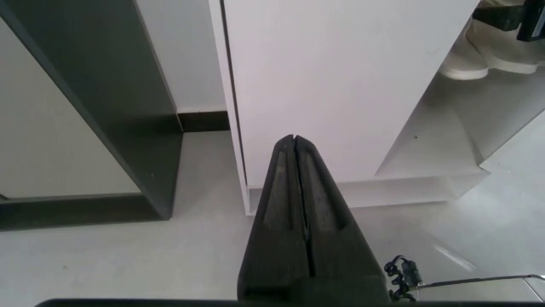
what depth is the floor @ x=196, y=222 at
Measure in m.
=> 0.696 m
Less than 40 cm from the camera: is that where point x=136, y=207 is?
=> No
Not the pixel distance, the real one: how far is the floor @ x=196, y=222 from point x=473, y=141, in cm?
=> 68.1 cm
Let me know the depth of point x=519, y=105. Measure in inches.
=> 20.3 in
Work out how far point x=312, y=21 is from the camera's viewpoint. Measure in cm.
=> 29.8 cm
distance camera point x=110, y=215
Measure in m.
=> 0.669 m
